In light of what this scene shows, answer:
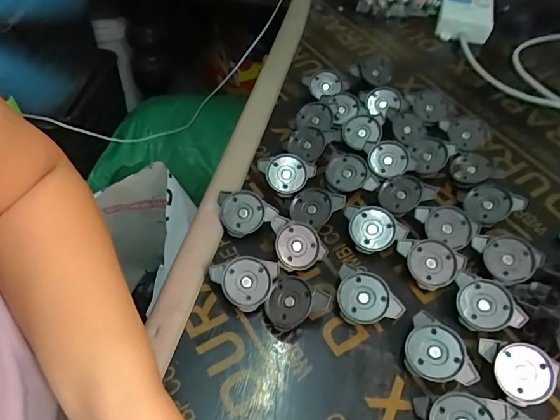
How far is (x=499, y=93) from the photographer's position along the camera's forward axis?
1.902 ft

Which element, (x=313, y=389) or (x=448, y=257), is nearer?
(x=313, y=389)

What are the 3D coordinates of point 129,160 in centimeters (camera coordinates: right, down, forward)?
(-42.4, -13.8, 113.3)

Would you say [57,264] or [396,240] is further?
[396,240]

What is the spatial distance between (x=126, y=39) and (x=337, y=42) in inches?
35.82

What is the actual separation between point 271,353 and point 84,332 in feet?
0.492

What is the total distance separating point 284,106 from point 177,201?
202mm

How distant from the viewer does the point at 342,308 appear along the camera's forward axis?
362 mm

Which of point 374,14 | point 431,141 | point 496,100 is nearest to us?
point 431,141

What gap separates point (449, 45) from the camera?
0.658m

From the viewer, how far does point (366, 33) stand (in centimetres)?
69.2

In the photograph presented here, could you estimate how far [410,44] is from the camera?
66.2cm

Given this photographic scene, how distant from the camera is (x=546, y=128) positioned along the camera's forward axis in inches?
21.86

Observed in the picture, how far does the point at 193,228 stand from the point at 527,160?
39.7cm

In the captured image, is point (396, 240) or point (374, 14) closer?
point (396, 240)

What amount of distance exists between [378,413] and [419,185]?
216 mm

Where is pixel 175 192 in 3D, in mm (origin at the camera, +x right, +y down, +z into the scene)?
(-153, -25, 593)

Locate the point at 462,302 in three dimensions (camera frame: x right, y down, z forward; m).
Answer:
(0.155, 0.079, 0.372)

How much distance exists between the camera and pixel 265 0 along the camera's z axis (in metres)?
1.007

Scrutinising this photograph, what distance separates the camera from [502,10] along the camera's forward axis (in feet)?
2.413

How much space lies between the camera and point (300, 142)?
0.474 m

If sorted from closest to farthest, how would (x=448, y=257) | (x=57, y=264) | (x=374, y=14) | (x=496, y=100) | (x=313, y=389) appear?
(x=57, y=264) < (x=313, y=389) < (x=448, y=257) < (x=496, y=100) < (x=374, y=14)

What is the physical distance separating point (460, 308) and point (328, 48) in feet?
1.356
